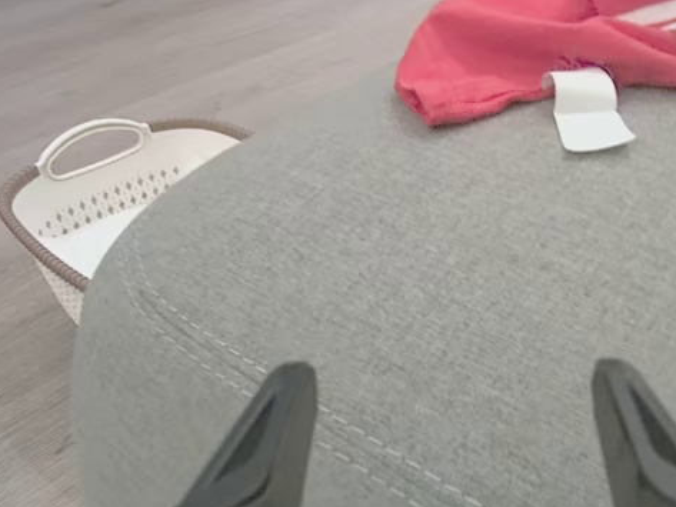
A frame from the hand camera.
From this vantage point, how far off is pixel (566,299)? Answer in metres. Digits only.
0.197
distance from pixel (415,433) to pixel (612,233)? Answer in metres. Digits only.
0.092
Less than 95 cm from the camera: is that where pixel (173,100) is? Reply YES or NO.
NO.
